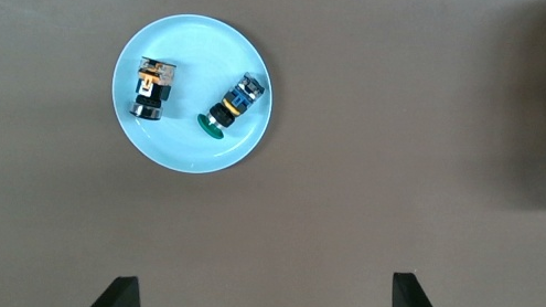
how much further does the gripper need to advance to be level with the plate near (188,150)
Use inches.
14.1 inches
How far must the arm move sideways so the gripper is aligned with the plate near (188,150) (inches)?
left 4.8 inches
